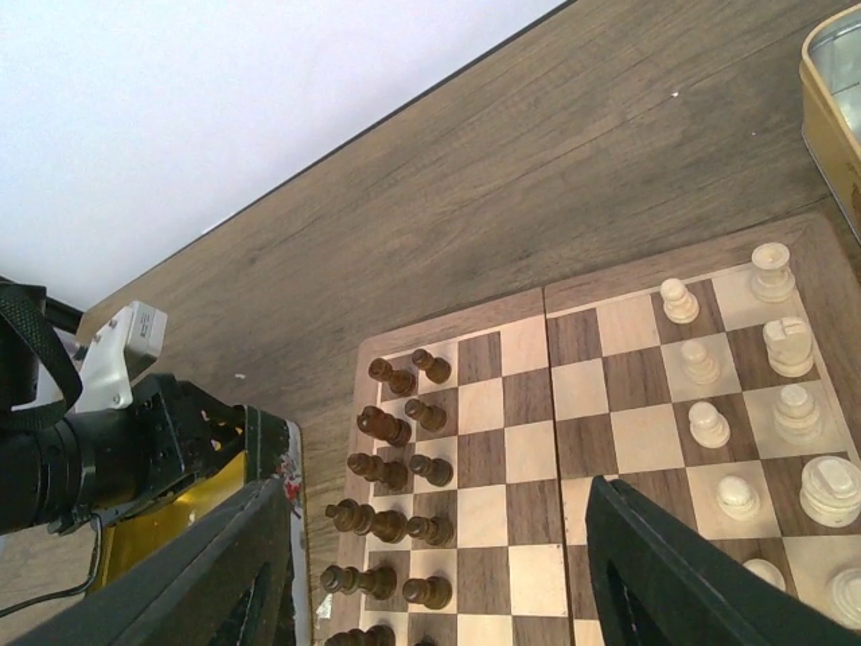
Operator: how far till the fingertips are even with the dark pawn at x=437, y=370
Answer in millimetres.
Robot: 209
Operator: After a 300 mm push forward along its pointing axis, is the end effector still shy of the board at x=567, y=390? Return a boolean.
Robot: false
Operator: Checking alignment with the board: does the arm go left or right?
Robot: right
